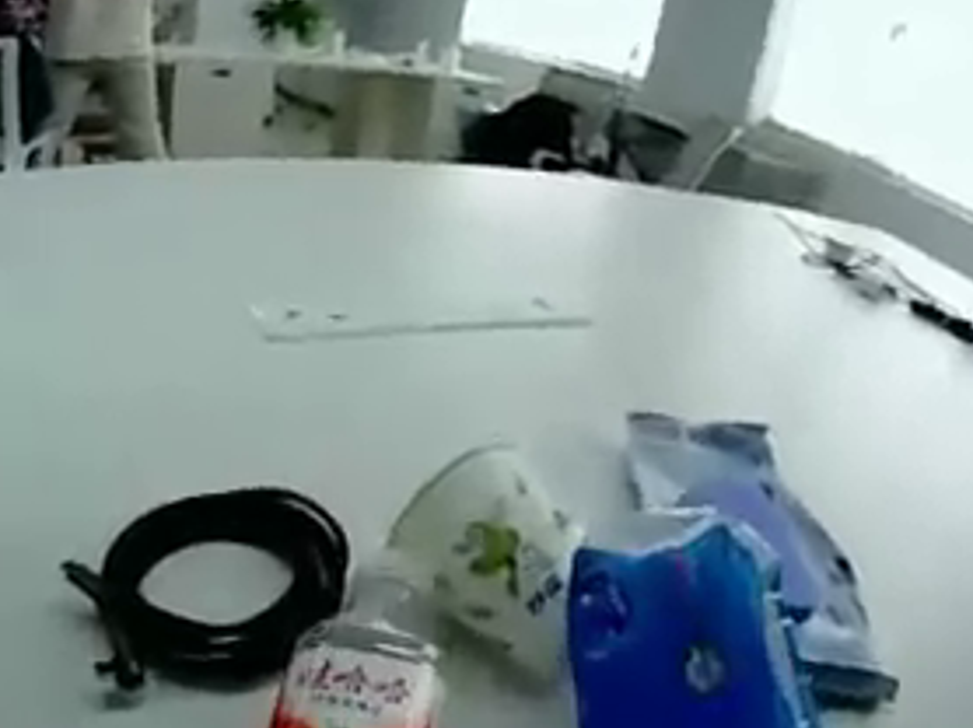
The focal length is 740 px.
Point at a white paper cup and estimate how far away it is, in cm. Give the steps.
Pixel: (495, 544)
Edge pixels: (450, 611), (566, 516)
Apparent size = sqrt((566 - 450)**2 + (611 - 516)**2) = 150 px
Actual size ~ 5.8 cm
Distance from the camera = focal length * actual size / apparent size = 740 * 5.8 / 150 = 28.6 cm
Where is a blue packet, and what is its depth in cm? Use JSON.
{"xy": [698, 719], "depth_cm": 23.0}
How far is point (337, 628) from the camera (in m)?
0.230
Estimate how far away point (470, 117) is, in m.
2.867
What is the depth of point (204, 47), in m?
2.798
